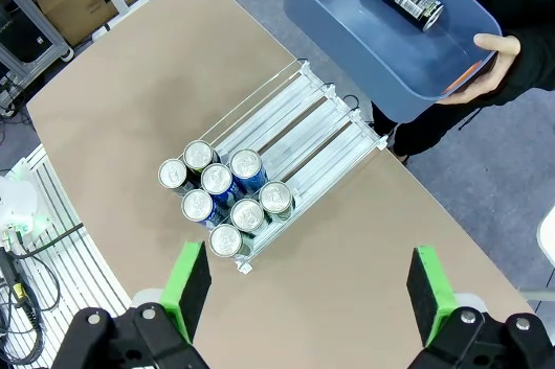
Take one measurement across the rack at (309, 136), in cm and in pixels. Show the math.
Physical span ≈ 25.9 cm
Edge pixels: (228, 112), (312, 203)
Span in pixels = √((312 − 228)² + (203 − 112)²) = 124 px
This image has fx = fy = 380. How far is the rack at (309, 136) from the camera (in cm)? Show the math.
Depth = focal length × physical span / span in pixels = 380 × 25.9 / 124 = 79.4 cm
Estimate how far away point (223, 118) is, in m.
0.779
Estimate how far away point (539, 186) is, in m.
1.673
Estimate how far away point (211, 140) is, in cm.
76.5
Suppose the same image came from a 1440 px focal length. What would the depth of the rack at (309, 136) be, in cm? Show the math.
Depth = focal length × physical span / span in pixels = 1440 × 25.9 / 124 = 300.8 cm
